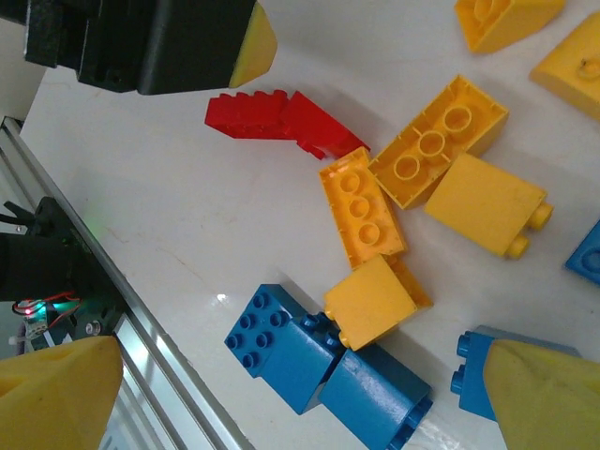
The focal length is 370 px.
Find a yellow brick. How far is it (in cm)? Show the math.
Pixel: (480, 201)
Opposite edges: (444, 177), (526, 226)
Apparent size = √((526 − 444)² + (226 − 177)²) = 96 px
Actual size ≈ 3.8 cm
Depth = focal length × actual size / apparent size = 370 × 3.8 / 96 = 14.6 cm
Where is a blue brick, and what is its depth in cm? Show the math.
Pixel: (371, 393)
Opposite edges: (336, 368), (414, 428)
Apparent size = √((414 − 336)² + (428 − 368)²) = 98 px
Actual size ≈ 4.3 cm
Depth = focal length × actual size / apparent size = 370 × 4.3 / 98 = 16.2 cm
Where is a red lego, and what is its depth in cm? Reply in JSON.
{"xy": [245, 116], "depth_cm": 23.7}
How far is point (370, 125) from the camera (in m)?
0.223
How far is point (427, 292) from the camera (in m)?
0.193
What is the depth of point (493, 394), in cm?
9.1
